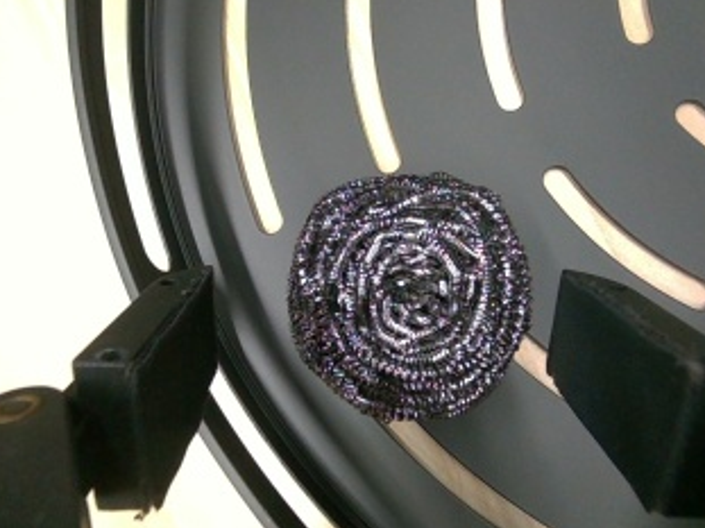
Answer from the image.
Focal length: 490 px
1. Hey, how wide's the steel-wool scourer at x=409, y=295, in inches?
2.1 in
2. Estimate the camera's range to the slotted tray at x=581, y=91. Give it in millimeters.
144 mm
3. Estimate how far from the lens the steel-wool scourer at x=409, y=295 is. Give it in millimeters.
108 mm
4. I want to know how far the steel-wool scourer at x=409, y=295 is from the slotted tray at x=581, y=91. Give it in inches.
3.5 in
